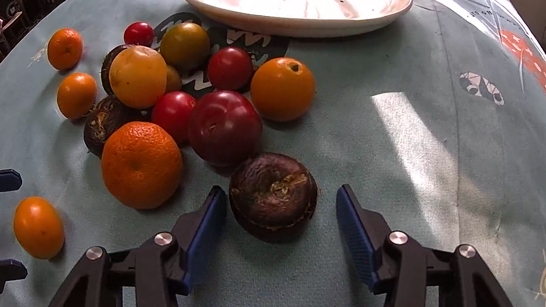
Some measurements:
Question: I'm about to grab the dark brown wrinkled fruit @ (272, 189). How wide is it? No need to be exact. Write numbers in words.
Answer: four centimetres

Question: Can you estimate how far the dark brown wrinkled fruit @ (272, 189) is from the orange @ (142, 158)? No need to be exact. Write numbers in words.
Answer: six centimetres

